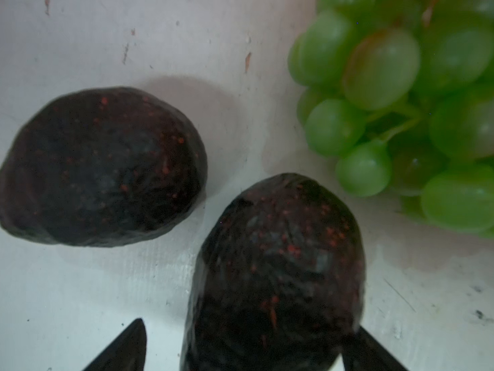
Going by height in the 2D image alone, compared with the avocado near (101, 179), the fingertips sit lower.
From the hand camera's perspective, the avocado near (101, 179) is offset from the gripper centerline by 2.4 inches up.
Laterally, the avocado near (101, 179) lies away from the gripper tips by 1.7 inches left.
